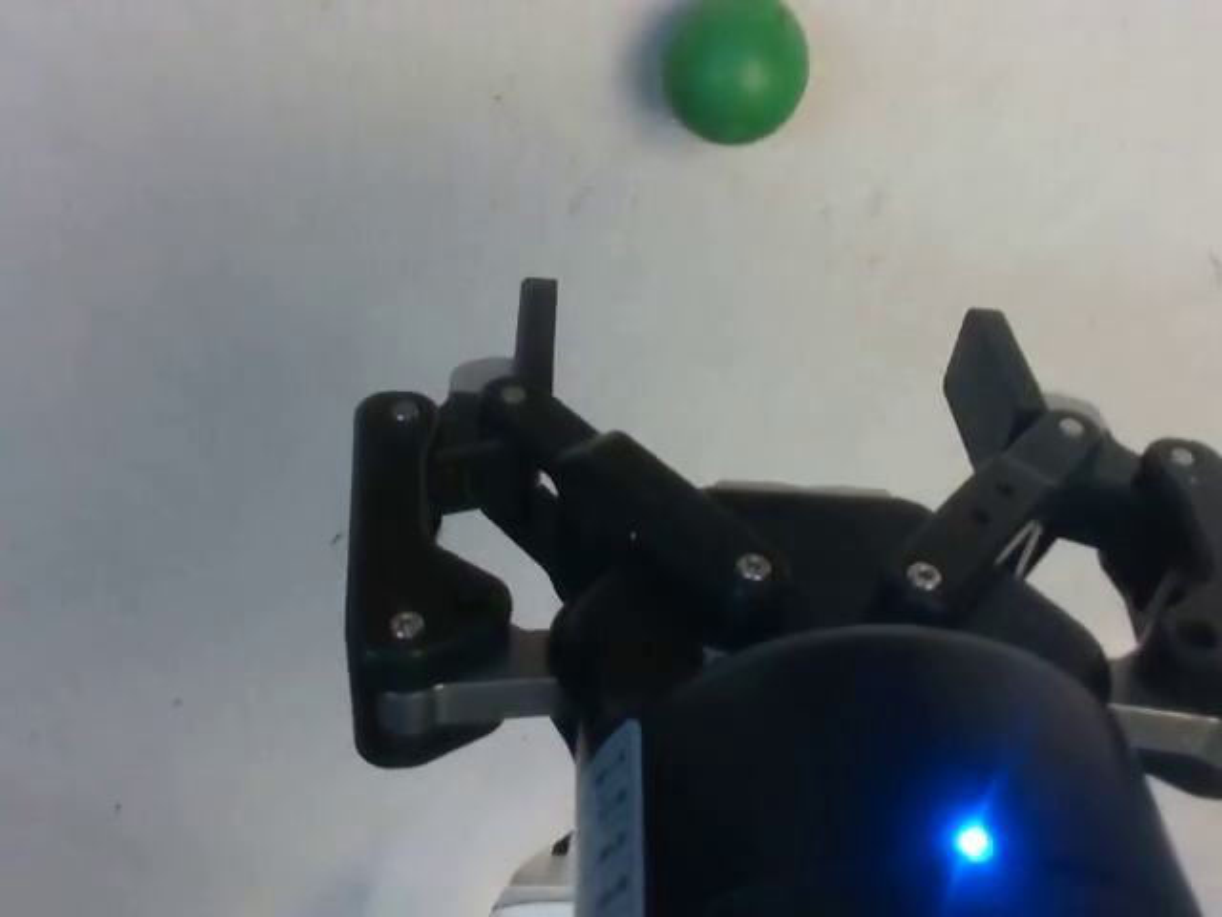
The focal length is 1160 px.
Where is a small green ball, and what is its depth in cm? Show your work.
Position in the image: (736, 69)
Edges: (657, 72), (808, 72)
Size in pixels = 808 - 657 = 151 px
Actual size ~ 4.3 cm
Distance = focal length * actual size / size in pixels = 1160 * 4.3 / 151 = 33.0 cm
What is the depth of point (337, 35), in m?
0.352
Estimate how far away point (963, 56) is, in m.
0.366
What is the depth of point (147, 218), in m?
0.385
